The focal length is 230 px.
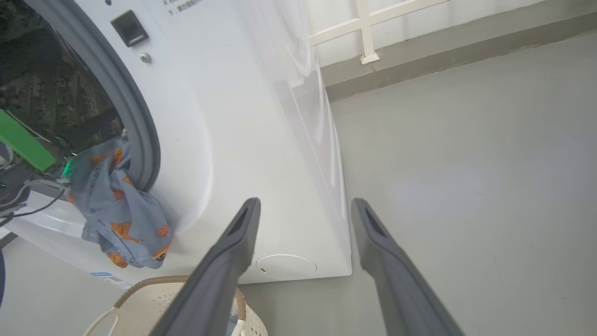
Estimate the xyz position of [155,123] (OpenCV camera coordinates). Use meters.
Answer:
(-0.149, -0.046, 0.232)

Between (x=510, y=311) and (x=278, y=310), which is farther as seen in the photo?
(x=278, y=310)

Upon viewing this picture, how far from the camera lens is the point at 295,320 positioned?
396 mm

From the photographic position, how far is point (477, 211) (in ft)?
1.384

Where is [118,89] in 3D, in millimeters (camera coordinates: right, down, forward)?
(-170, -73, 208)

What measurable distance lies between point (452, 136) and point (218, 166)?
57.8cm

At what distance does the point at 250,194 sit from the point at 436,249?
0.346 metres

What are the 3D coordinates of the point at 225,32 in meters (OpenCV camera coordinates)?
(-0.051, -0.092, 0.154)

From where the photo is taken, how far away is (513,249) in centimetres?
35.7

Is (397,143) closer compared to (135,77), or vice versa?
(135,77)

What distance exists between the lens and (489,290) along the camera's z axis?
33.2 centimetres

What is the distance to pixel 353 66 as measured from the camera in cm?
88.2

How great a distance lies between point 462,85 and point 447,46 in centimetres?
18.0

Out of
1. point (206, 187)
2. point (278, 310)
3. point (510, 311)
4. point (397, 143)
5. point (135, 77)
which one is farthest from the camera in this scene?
point (397, 143)

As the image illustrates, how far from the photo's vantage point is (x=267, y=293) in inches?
17.48

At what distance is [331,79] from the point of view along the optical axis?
874mm

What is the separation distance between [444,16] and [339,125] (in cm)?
60.4

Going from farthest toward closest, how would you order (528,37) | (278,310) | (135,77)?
(528,37)
(278,310)
(135,77)

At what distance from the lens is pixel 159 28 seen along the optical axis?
0.157 metres

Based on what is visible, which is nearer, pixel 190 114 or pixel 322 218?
pixel 190 114

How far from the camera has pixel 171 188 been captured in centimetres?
29.8

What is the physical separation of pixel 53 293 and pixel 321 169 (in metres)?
0.936

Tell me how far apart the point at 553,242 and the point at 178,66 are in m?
0.563
